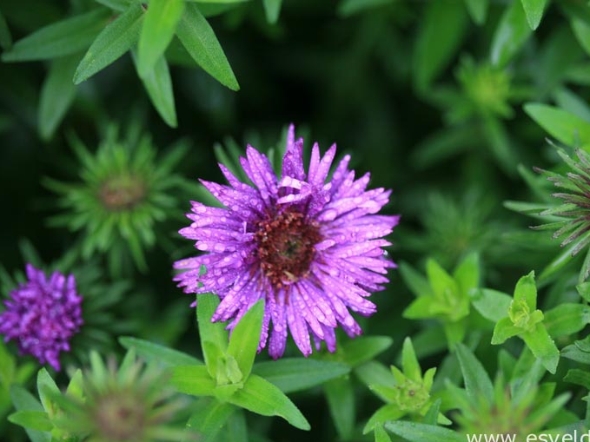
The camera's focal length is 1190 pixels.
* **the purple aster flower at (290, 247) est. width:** 3.7 centimeters
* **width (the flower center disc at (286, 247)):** 1.3 centimeters
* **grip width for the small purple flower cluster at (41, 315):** 1.7 centimeters
